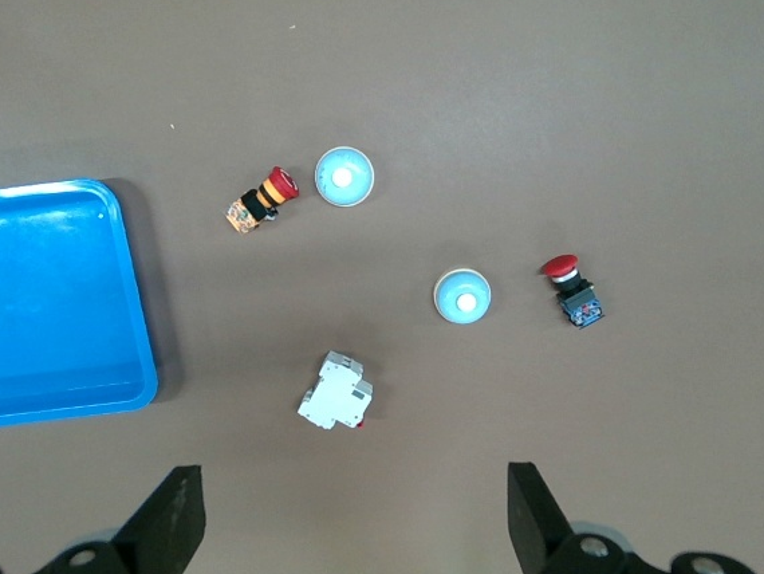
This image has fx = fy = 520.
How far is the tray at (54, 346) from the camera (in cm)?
58.9
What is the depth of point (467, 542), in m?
0.663
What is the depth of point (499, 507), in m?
0.652
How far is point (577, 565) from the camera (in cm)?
9.9
